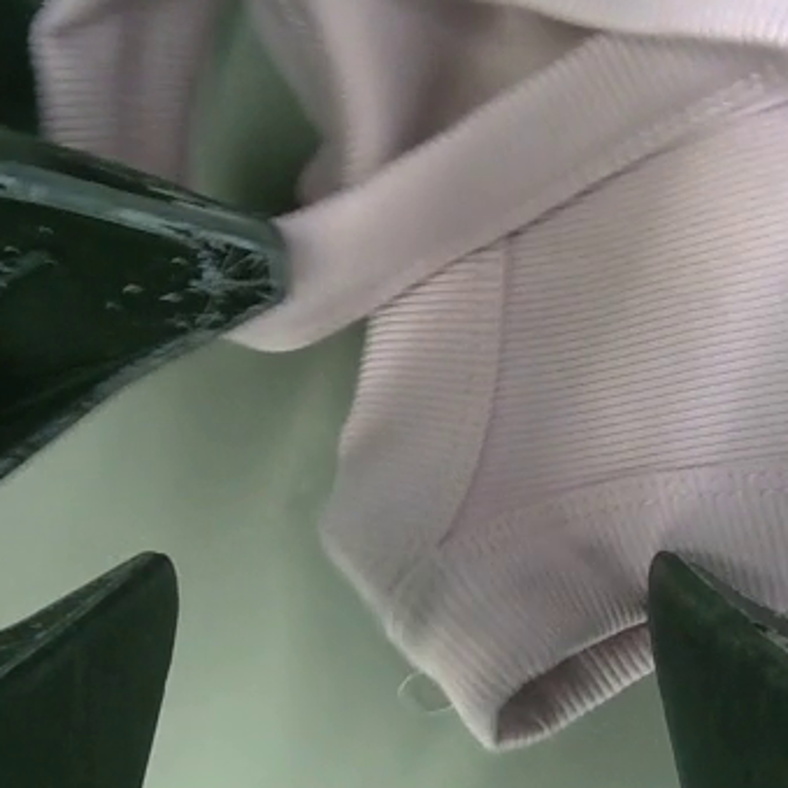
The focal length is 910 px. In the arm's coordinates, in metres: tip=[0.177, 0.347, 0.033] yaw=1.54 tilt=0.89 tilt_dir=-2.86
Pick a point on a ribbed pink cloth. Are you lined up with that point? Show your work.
Ribbed pink cloth: pixel (742, 210)
Going straight down, the gripper lands at: (423, 567)
Gap right in the picture ~ 0.050 m
Gap up in the picture ~ 0.057 m
Picture right, in the arm's axes = (cos(yaw), sin(yaw)) = (cos(1.54), sin(1.54)) = (0.031, 1.000)
Picture up, in the arm's axes = (-sin(yaw), cos(yaw)) = (-1.000, 0.031)
Move = gap right * picture right + gap up * picture up = 0.050 * (0.031, 1.000) + 0.057 * (-1.000, 0.031) = (-0.055, 0.052) m
New position = tip + move = (0.177, 0.347) + (-0.055, 0.052) = (0.122, 0.399) m
Distance to move = sqrt((-0.055)**2 + 0.052**2) = 0.076 m
Lined up (within 0.02 m)? 0.076 >= 0.02, so no
